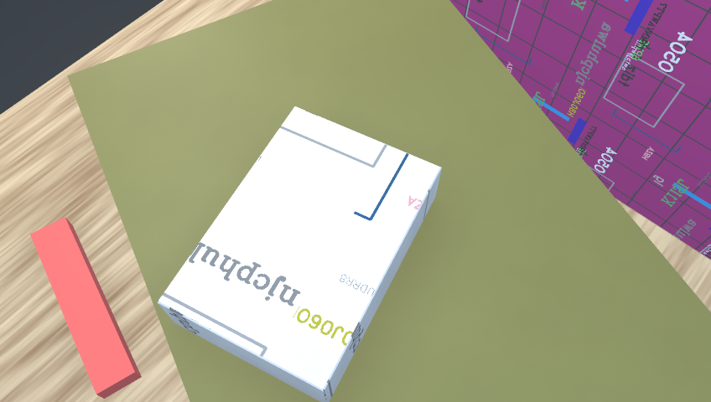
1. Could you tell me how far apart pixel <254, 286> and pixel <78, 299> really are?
roughly 11 cm
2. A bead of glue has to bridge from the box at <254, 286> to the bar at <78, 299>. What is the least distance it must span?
roughly 3 cm
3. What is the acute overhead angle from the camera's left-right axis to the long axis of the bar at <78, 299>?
roughly 58°
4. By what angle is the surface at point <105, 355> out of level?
roughly 0°
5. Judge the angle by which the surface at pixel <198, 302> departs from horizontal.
roughly 0°
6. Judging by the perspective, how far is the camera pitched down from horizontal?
roughly 61°
